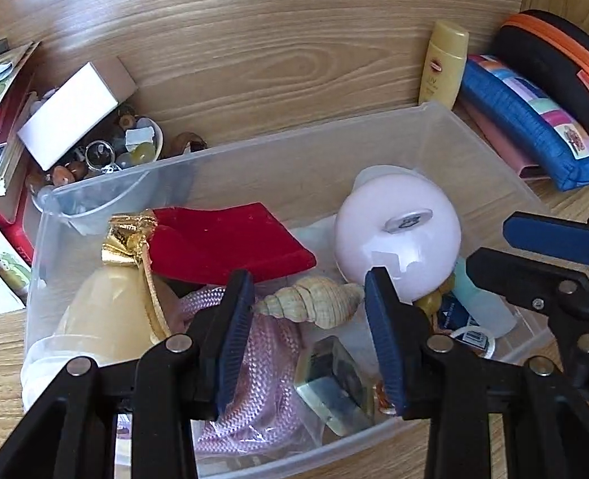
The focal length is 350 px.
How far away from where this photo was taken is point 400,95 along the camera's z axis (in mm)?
336

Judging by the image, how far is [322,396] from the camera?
4.58 inches

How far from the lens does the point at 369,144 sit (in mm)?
212

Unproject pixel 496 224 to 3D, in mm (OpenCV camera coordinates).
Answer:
(122, -6, 185)

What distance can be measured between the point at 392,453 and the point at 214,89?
28.7 cm

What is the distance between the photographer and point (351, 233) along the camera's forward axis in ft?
0.49

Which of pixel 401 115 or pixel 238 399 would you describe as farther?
pixel 401 115

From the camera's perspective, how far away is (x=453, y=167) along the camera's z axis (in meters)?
0.21

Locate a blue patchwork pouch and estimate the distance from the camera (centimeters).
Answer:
(537, 119), 22.8 centimeters

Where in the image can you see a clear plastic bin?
(254,153)

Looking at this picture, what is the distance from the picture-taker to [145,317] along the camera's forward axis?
0.11 m

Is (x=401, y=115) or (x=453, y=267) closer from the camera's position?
(x=453, y=267)

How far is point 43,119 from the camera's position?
16.4cm

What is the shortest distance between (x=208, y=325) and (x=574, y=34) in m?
0.37

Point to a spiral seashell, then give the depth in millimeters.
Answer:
(311,306), 127 millimeters

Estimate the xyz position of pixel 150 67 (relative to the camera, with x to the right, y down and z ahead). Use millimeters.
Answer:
(-115, -130, 230)

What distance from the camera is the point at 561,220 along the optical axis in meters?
0.12

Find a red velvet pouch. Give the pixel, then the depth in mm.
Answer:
(221,240), 156 mm

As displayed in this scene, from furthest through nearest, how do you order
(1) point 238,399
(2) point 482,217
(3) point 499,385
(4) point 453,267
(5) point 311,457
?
(2) point 482,217, (4) point 453,267, (1) point 238,399, (5) point 311,457, (3) point 499,385

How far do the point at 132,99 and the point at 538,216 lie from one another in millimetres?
288

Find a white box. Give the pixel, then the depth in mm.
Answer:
(74, 113), 169 mm

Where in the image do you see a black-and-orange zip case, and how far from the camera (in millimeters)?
(565, 63), 211 millimeters

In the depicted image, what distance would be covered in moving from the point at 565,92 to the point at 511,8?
5.87 inches
